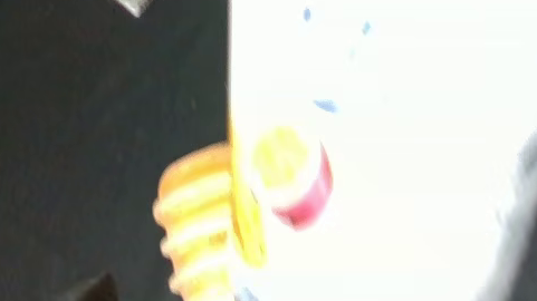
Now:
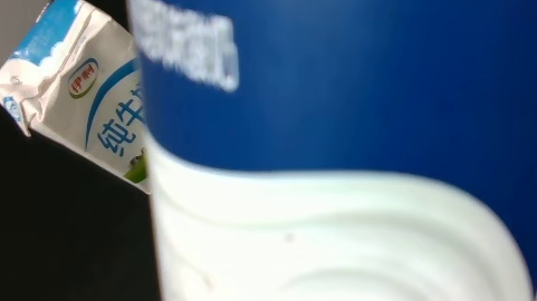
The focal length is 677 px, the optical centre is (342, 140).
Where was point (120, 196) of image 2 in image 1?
[105, 12]
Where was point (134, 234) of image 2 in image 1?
[120, 50]
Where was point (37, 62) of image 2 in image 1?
out of view
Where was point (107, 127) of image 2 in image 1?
out of view
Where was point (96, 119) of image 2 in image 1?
out of view
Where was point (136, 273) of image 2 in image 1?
[122, 88]
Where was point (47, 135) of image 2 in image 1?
out of view
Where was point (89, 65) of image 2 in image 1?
out of view
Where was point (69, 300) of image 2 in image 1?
[52, 110]
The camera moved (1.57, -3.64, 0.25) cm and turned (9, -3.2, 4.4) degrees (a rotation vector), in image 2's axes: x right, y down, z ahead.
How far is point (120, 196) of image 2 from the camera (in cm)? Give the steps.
In image 1: (105, 12)
Lens distortion: small
Corrected for the turn = (105, 12) rotated by (-9, 3.2, -4.4) degrees = (145, 137)
Disparity in y = 137 - 196 = -59 px
Pixels from centre = 137 - 140 = -3 px
Depth = (focal length * move down - pixels from centre * move ahead) / disparity = (677 * (-3.64) - (-3) * 0.25) / (-59) = (-2464.28 - (-0.75)) / (-59) = -2463.53 / (-59) = 41.8 cm
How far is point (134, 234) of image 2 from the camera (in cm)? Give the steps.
In image 1: (120, 50)
Lens distortion: small
Corrected for the turn = (120, 50) rotated by (-9, 3.2, -4.4) degrees = (160, 173)
Disparity in y = 173 - 234 = -61 px
Pixels from centre = 173 - 140 = 33 px
Depth = (focal length * move down - pixels from centre * move ahead) / disparity = (677 * (-3.64) - 33 * 0.25) / (-61) = (-2464.28 - 8.25) / (-61) = -2472.53 / (-61) = 40.5 cm
